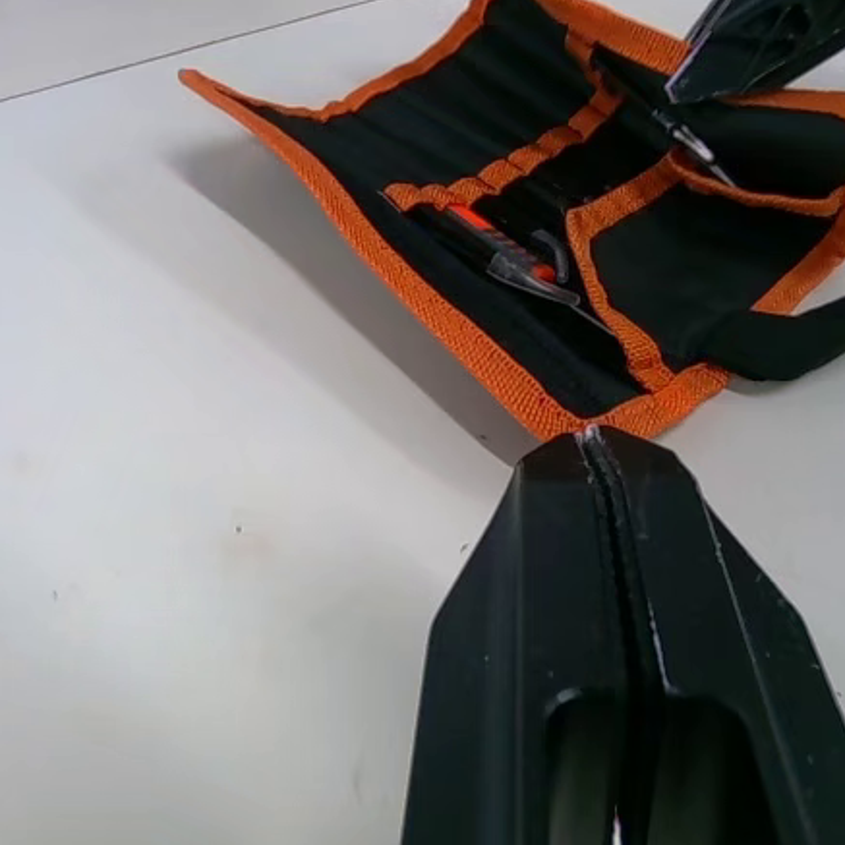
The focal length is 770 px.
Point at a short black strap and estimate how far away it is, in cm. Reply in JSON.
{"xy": [760, 347], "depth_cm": 19.6}
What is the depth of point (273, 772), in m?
0.119
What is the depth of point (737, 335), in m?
0.196
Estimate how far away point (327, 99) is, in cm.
26.6
